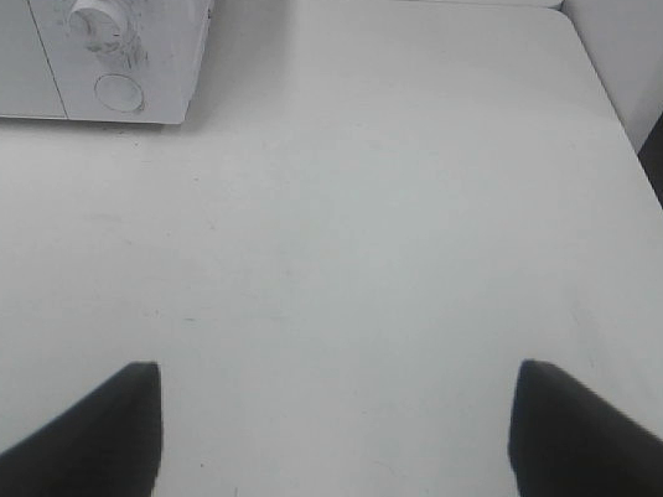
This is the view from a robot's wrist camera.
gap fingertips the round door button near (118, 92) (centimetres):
42.5
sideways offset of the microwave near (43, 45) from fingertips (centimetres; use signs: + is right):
-20.4
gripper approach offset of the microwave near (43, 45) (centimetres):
37.4
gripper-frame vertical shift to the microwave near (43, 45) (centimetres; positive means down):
-4.6
